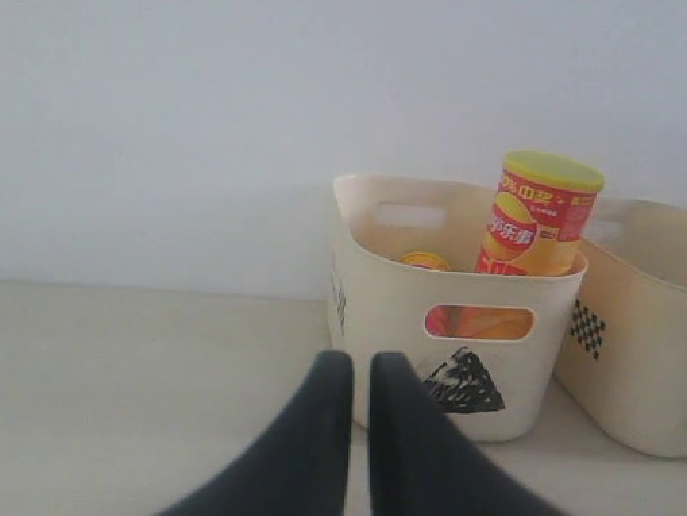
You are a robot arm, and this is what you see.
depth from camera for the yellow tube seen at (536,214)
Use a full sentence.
In camera coordinates, the yellow tube seen at (536,214) has a depth of 315 mm.

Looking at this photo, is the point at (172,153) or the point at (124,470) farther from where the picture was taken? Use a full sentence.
In terms of distance to the camera, between the point at (172,153) and the point at (124,470) the larger belongs to the point at (172,153).

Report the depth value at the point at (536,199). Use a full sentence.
Relative to the camera, the point at (536,199) sits at a depth of 311 mm.

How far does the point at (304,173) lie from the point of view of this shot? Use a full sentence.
The camera is separated from the point at (304,173) by 647 mm.

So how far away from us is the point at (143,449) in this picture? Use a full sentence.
From the lens, the point at (143,449) is about 455 mm away.

